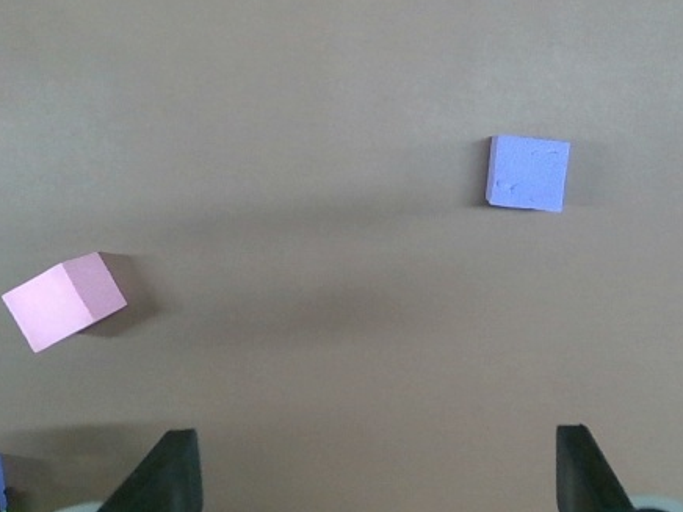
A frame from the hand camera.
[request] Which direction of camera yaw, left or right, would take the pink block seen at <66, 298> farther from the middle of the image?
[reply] right
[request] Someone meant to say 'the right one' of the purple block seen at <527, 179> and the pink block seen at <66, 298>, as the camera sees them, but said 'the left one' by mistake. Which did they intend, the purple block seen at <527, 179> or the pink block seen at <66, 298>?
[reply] the purple block
